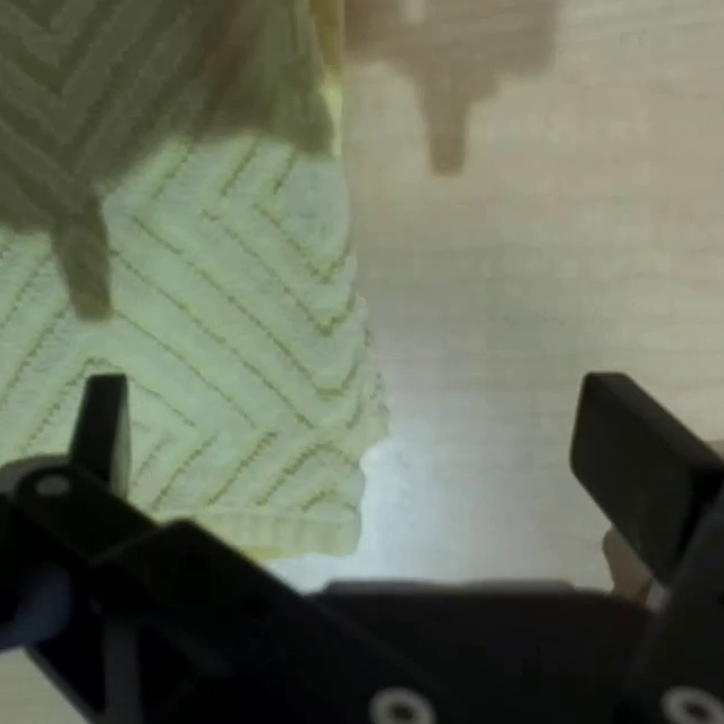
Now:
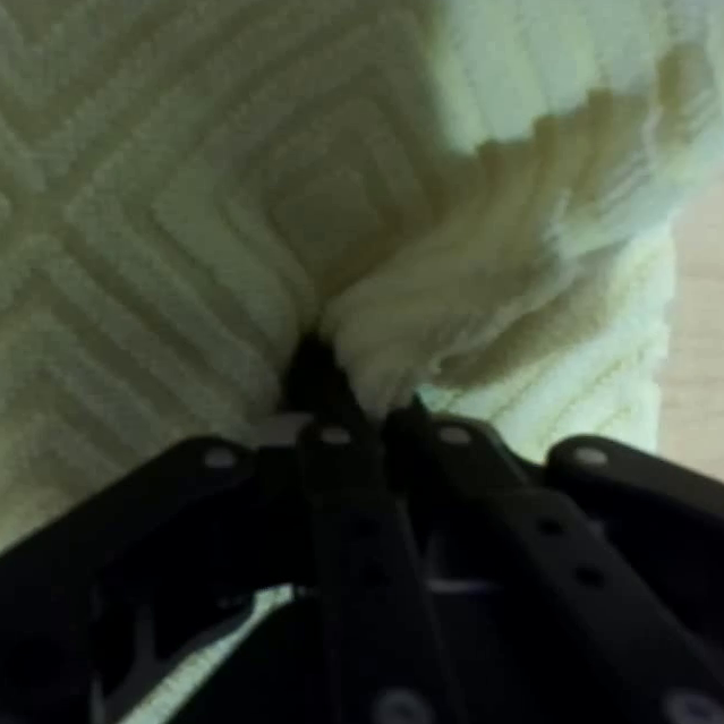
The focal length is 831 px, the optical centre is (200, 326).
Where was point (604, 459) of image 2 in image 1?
on the gripper
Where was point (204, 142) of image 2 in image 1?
out of view
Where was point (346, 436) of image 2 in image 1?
on the gripper
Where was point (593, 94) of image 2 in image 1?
out of view
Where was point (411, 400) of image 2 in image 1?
moved
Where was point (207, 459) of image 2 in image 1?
on the gripper
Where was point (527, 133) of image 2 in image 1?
out of view
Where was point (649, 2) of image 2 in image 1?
out of view
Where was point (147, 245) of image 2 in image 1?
out of view
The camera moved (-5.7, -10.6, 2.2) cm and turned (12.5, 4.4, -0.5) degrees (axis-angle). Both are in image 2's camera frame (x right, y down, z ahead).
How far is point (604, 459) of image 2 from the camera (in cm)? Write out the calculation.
Same point in image 1: it moves with the camera, so can't triangulate
Estimated depth ≈ 12.0 cm
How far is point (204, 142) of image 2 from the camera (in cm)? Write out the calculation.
Same point in image 1: out of view, so can't triangulate
Estimated depth ≈ 14.7 cm
